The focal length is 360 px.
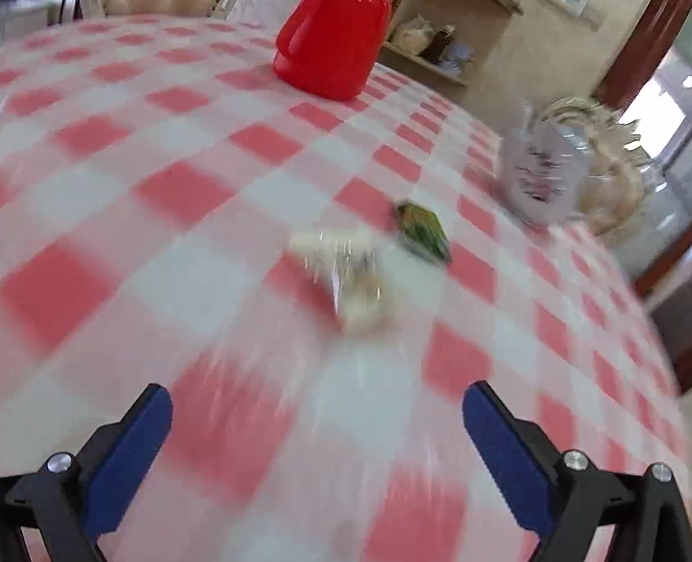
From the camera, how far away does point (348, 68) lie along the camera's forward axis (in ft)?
1.39

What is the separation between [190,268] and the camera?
0.19 meters

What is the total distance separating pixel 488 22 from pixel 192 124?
1.26 m

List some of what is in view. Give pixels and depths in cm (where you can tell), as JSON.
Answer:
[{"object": "small green snack packet", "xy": [424, 230], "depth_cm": 28.9}, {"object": "red jug", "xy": [339, 21], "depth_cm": 37.0}, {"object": "red-and-white checked tablecloth", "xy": [101, 183], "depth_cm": 19.5}, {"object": "clear wrapper", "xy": [346, 276]}]

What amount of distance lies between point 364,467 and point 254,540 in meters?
0.07

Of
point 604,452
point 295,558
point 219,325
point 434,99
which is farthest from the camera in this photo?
point 434,99

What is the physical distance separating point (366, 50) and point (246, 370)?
44.5cm

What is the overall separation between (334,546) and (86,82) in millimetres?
455

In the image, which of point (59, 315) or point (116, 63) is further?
point (116, 63)

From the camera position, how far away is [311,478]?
0.14 meters

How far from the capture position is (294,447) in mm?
151

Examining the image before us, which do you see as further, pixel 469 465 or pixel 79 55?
pixel 79 55

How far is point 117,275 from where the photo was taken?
0.16 metres

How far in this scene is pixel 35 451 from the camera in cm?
9.2

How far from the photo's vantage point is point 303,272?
22.3 centimetres

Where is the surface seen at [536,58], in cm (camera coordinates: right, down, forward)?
(73.2, -82.9, 100.3)

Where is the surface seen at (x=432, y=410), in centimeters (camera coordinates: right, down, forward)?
(5.2, 7.6, 19.8)

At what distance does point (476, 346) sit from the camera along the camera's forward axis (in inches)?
9.86
